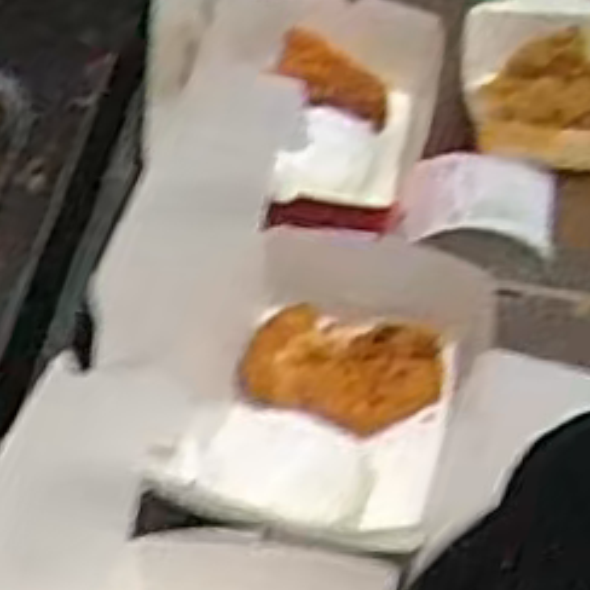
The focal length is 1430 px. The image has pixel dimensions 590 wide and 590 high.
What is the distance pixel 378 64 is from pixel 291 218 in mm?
197

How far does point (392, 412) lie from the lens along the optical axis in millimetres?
723

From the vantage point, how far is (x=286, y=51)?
881 millimetres

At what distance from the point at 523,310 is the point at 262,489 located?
0.733 feet

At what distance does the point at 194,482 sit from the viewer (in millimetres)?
629

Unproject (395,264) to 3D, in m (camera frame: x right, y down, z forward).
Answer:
(0.053, -0.016, 0.766)

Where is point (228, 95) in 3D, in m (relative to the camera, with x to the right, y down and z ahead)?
(-0.036, -0.106, 0.771)

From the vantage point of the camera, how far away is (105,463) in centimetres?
62.8

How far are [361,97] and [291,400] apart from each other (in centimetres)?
24.0

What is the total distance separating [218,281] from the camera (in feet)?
2.554

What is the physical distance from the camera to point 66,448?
62.0 centimetres

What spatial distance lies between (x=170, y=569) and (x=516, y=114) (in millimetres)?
396

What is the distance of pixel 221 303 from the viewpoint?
78.6cm

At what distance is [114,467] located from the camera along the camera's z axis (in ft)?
2.066

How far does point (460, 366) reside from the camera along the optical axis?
75.0 centimetres

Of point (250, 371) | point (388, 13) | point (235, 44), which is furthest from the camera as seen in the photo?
point (388, 13)

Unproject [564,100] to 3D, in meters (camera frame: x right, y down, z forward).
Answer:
(0.164, -0.118, 0.894)

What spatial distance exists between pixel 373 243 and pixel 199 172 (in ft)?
0.329

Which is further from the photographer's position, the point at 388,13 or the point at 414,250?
the point at 388,13

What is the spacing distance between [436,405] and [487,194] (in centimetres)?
16.7

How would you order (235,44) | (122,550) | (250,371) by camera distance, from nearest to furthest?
(122,550), (250,371), (235,44)

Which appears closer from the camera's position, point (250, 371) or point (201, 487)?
point (201, 487)

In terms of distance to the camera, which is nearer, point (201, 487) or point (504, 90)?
point (201, 487)
